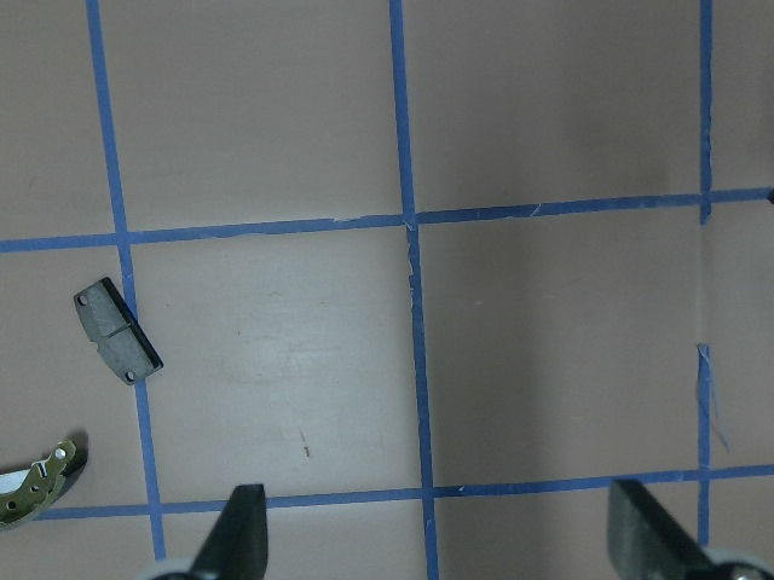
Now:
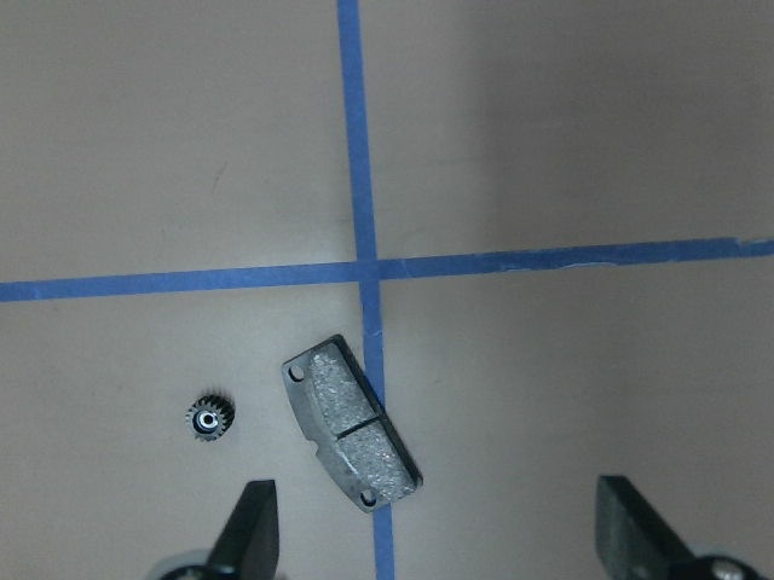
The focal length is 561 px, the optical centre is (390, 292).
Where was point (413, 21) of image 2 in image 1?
[140, 93]
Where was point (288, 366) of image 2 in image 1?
[77, 296]
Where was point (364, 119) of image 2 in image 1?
[115, 149]
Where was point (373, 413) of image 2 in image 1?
[125, 323]
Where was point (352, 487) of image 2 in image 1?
[120, 370]
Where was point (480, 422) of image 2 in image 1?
[194, 329]
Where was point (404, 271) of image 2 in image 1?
[144, 238]
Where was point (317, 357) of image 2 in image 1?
[93, 290]
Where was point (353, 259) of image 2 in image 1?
[113, 231]
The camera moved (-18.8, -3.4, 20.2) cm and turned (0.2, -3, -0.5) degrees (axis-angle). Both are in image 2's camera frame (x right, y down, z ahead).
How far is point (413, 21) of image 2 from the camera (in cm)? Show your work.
Match in image 1: (140, 93)
Lens distortion: small
Corrected for the turn = (140, 93) rotated by (-0.2, 3, 0.5) degrees = (176, 97)
Disparity in x = 176 - 413 = -237 px
Pixels from centre = 176 - 390 = -214 px
Depth = (focal length * move right - pixels from centre * move ahead) / disparity = (561 * (-18.8) - (-214) * 20.2) / (-237) = (-10546.8 - (-4322.8)) / (-237) = -6224 / (-237) = 26.3 cm
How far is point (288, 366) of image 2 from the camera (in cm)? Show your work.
Match in image 1: (77, 296)
Lens distortion: small
Corrected for the turn = (77, 296) rotated by (-0.2, 3, 0.5) degrees = (114, 295)
Disparity in x = 114 - 288 = -174 px
Pixels from centre = 114 - 390 = -276 px
Depth = (focal length * move right - pixels from centre * move ahead) / disparity = (561 * (-18.8) - (-276) * 20.2) / (-174) = (-10546.8 - (-5575.2)) / (-174) = -4971.6 / (-174) = 28.6 cm
